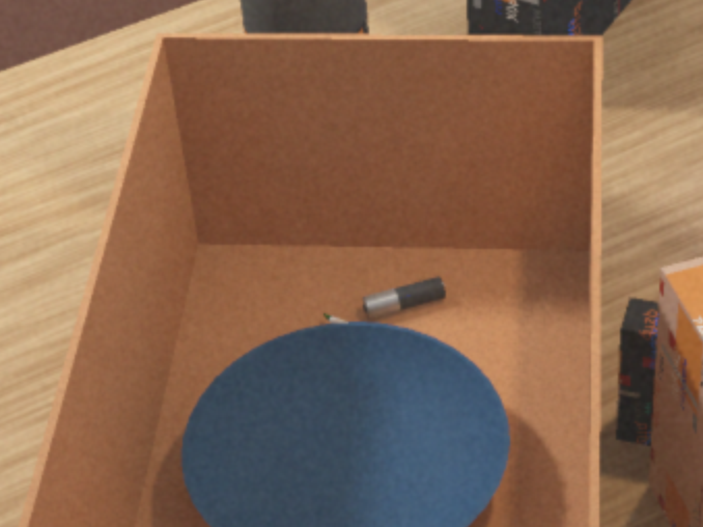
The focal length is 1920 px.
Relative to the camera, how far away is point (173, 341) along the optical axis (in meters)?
1.170

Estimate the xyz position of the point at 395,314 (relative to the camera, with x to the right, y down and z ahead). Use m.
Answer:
(0.027, 0.031, 1.183)

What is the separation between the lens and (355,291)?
1.200 m

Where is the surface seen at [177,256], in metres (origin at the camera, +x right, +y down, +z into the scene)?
(-0.106, -0.004, 1.177)

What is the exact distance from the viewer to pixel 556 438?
1.102 m

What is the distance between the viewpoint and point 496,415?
1.077 m

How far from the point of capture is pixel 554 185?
1.175m

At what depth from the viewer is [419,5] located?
141.3 centimetres

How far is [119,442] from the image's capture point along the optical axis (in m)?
1.039

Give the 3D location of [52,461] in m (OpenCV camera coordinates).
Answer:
(-0.140, 0.093, 0.909)

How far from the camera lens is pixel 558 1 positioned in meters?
1.281

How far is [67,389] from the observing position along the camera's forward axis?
0.932 m
